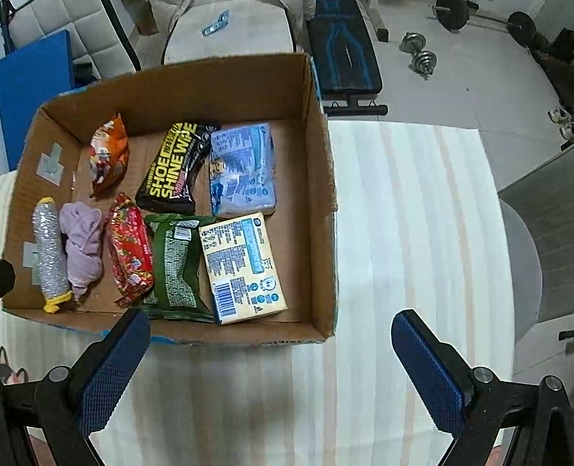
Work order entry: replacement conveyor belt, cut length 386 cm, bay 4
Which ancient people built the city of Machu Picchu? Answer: Machu Picchu was built by the Inca.
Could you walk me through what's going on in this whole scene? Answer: An open cardboard box holding a mix of packets and small soft items sits on a pale striped wooden table. Dark gripper parts with blue edges reach in from the bottom of the view. Behind the table there is a grey floor with a bench and some dumbbells.
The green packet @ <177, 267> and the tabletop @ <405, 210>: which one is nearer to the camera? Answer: The green packet is the nearer one.
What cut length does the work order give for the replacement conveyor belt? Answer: The cut length given is 386 cm.
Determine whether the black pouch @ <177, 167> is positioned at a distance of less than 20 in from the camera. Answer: yes
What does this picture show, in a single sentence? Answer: It shows a view from above of an open cardboard box of assorted packaged goods on a light wooden table, with gripper fingers in the foreground.
